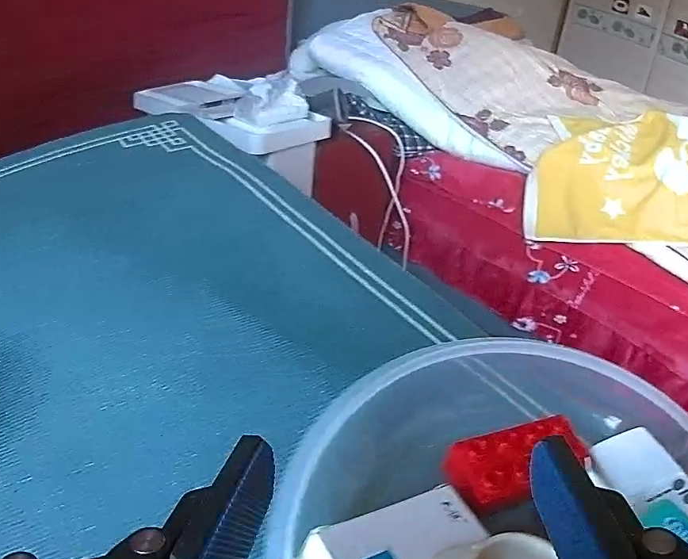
Operator: Compare the depth of the bed at (605, 234) and the surface at (284, 204); which is closer to the camera?
Robot: the surface at (284, 204)
Operator: Which is closer: the surface at (655, 318), the red brick at (498, 464)?
Robot: the red brick at (498, 464)
Operator: What's the depth to the surface at (343, 69)?
Robot: 142.1 cm
Operator: The surface at (555, 124) is how far from the camera?
Robot: 123.3 cm
Operator: The surface at (130, 414) is how far from the camera?
Robot: 21.6 cm
Operator: Need the closer of the surface at (156, 364) and the surface at (443, 481) to the camera.
Robot: the surface at (443, 481)
